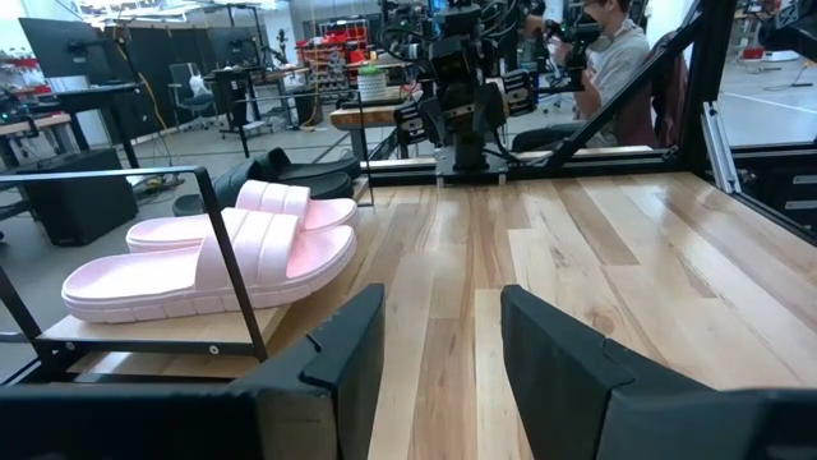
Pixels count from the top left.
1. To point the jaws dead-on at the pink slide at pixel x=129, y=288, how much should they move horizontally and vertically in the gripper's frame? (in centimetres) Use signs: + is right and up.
(-24.6, -10.5)
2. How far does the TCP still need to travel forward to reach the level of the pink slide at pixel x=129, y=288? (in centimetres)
20.9
